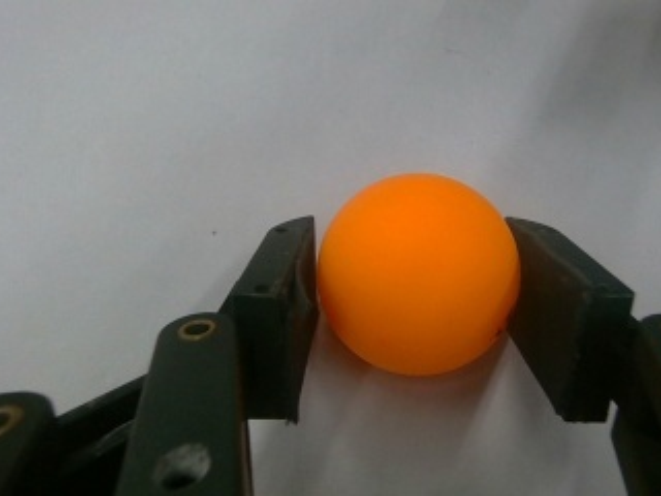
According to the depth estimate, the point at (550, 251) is 76 mm from the camera.
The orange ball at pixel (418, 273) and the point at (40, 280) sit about 96 mm from each other.
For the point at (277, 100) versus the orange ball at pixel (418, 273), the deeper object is the point at (277, 100).
